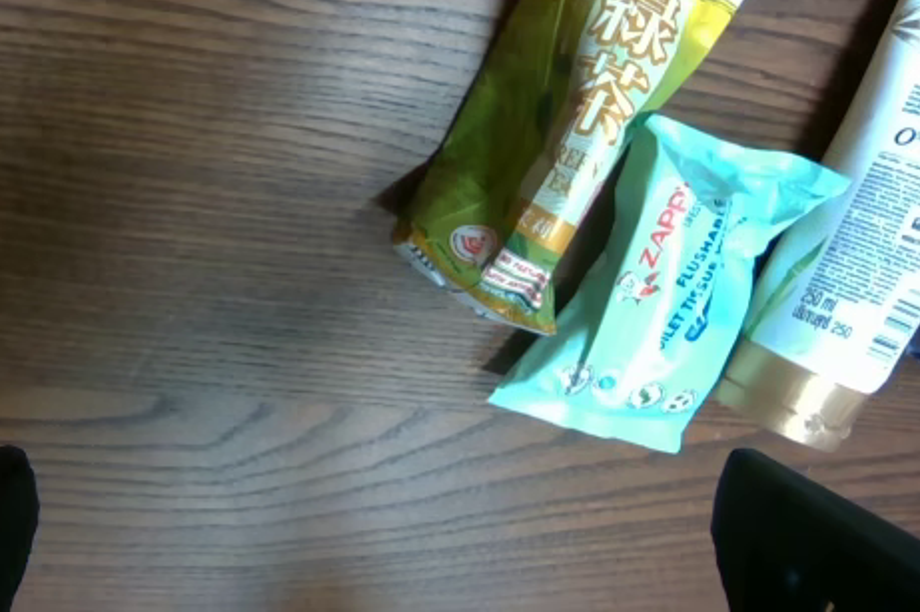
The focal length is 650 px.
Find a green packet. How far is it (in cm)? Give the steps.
Pixel: (615, 379)
Opposite edges: (594, 433), (744, 147)
Span in pixels = sqrt((744 - 594)^2 + (433 - 147)^2) = 323 px
True span: about 11.8 cm
Depth = focal length * true span / span in pixels = 650 * 11.8 / 323 = 23.7 cm
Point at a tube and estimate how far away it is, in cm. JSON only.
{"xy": [861, 266], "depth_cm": 21.3}
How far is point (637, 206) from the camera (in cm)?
21.1
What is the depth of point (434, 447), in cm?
26.4
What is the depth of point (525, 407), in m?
0.245
